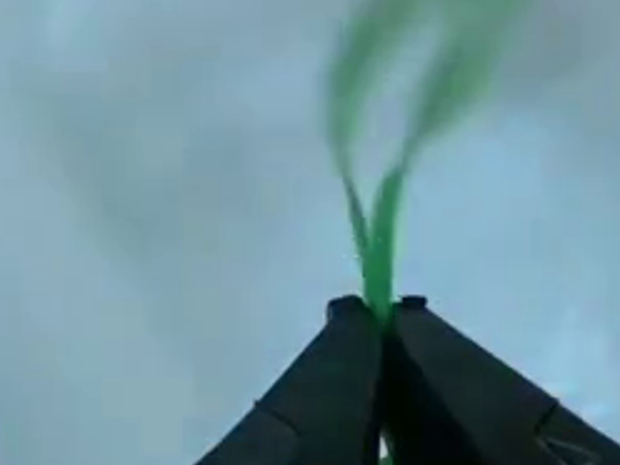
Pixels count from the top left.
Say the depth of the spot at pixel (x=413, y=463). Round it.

About 3 in

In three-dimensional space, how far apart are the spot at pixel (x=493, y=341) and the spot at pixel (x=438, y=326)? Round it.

About 4 in

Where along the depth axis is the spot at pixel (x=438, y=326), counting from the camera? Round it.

About 4 in

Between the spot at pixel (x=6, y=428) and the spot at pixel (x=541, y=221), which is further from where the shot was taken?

The spot at pixel (x=6, y=428)

